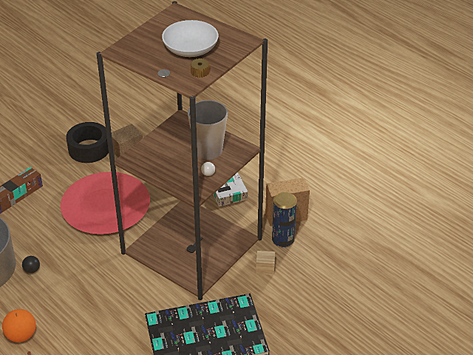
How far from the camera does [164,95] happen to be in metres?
2.536

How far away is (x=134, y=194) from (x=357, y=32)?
94.9 centimetres

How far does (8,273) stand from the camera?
2.029 metres

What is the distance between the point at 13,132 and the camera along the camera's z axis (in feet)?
7.931

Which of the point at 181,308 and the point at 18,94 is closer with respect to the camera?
the point at 181,308

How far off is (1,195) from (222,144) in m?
0.607

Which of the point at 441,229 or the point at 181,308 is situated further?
the point at 441,229

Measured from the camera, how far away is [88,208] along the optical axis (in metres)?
2.201

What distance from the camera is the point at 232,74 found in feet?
8.565

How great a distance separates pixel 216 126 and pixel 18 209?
633 millimetres

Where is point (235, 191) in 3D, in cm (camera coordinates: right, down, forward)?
(-0.3, 3.5, 221.1)

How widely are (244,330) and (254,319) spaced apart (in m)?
0.039

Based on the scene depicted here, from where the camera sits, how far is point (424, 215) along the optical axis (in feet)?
7.190

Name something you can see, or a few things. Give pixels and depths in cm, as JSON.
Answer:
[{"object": "bowl", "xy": [190, 38], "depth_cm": 175.2}, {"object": "box", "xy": [231, 191], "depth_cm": 221.1}]

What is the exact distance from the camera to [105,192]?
2243 millimetres

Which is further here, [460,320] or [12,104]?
[12,104]

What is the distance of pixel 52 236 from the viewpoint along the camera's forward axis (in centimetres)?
213.9

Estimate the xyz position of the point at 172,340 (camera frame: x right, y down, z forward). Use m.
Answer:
(-0.134, 0.341, 1.902)
